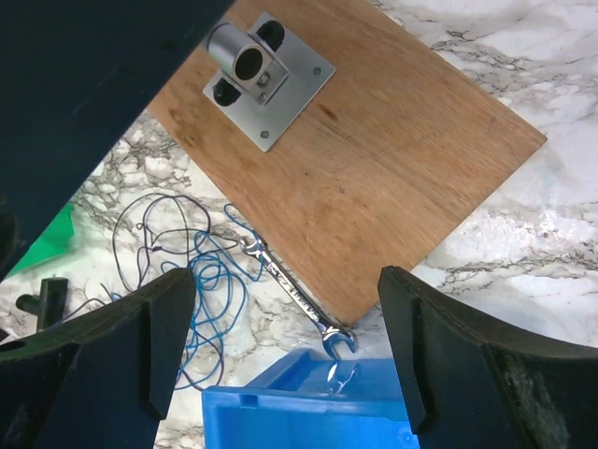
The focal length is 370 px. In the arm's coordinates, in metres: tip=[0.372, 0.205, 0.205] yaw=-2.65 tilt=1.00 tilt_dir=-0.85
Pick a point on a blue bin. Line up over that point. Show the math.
Blue bin: at (310, 402)
Going straight down, the gripper lands at: (363, 265)
Offset right in the picture ~ -0.017 m
Offset up in the picture ~ -0.082 m
Picture right, in the arm's axes = (cos(yaw), sin(yaw)) = (cos(-2.65), sin(-2.65)) = (-0.882, -0.472)
Picture up, in the arm's axes = (-sin(yaw), cos(yaw)) = (0.472, -0.882)
Move = offset right * picture right + offset up * picture up = -0.017 * (-0.882, -0.472) + (-0.082) * (0.472, -0.882) = (-0.024, 0.080) m
Goal = tip + move = (0.372, 0.205) + (-0.024, 0.080) = (0.348, 0.285) m
Length of the move = sqrt((-0.024)**2 + 0.080**2) = 0.084 m
Lined up before the move (within 0.02 m)? 0.084 >= 0.02, so no
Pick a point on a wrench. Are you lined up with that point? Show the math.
Wrench: at (333, 332)
Going straight down, the gripper lands at: (363, 265)
Offset right in the picture ~ -0.031 m
Offset up in the picture ~ -0.060 m
Picture right, in the arm's axes = (cos(yaw), sin(yaw)) = (cos(-2.65), sin(-2.65)) = (-0.882, -0.472)
Picture up, in the arm's axes = (-sin(yaw), cos(yaw)) = (0.472, -0.882)
Move = offset right * picture right + offset up * picture up = -0.031 * (-0.882, -0.472) + (-0.060) * (0.472, -0.882) = (-0.001, 0.068) m
Goal = tip + move = (0.372, 0.205) + (-0.001, 0.068) = (0.371, 0.273) m
Length of the move = sqrt((-0.001)**2 + 0.068**2) = 0.068 m
Lined up (within 0.02 m)? 0.068 >= 0.02, so no
